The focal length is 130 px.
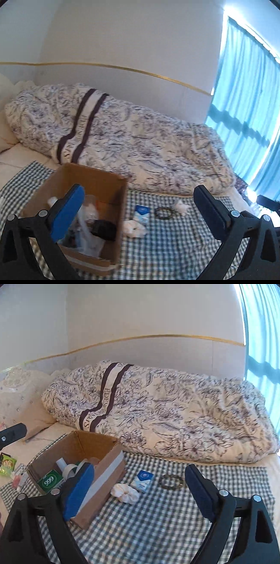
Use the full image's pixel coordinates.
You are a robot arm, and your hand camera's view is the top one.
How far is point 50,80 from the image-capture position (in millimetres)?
1146

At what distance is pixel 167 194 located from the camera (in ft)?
1.91

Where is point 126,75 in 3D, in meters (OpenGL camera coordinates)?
(-0.128, 0.628, -1.174)

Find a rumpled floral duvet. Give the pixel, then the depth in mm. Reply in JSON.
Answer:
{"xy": [122, 138], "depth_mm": 772}

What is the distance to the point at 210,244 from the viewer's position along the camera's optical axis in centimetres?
32.1

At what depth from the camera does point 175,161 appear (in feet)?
2.23

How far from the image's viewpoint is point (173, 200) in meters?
0.54

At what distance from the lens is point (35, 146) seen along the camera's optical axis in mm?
550

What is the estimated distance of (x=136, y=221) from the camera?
366mm

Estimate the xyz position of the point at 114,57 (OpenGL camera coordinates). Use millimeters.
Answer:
(-252, 816, -1115)

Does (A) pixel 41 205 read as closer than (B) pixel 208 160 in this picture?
Yes

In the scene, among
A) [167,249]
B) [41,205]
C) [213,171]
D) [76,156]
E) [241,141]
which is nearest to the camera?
[41,205]

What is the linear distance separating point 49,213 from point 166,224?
1.544 ft

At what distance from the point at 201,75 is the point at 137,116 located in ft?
2.92

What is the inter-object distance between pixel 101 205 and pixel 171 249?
29.2 cm

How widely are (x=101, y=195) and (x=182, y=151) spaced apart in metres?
0.52

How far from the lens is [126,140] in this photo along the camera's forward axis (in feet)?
2.50

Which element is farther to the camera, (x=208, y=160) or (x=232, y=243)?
(x=208, y=160)
